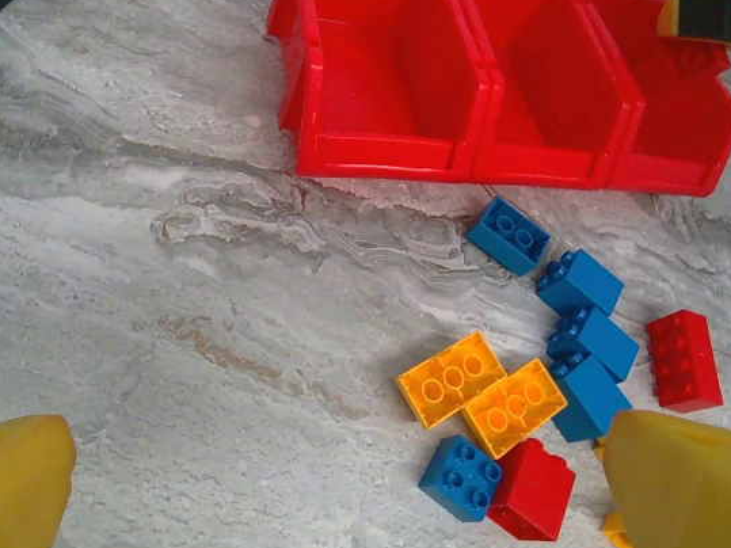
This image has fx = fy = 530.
Should the operator aim the camera further right or left to frame the blue lego at (574, 282) in the middle?
right

Seen from in front of a backlit sign showing this photo, does the blue lego at (574, 282) appear to the right or left of the studs-up blue brick at (463, 479)?
right

Taking image rows numbered from the top, is the row of the studs-up blue brick at (463, 479) minus the row of the blue lego at (574, 282) negative or positive?
positive

With image rows numbered from the top starting at zero, is the row number of the blue lego at (574, 282) larger than that of the studs-up blue brick at (463, 479)?
no

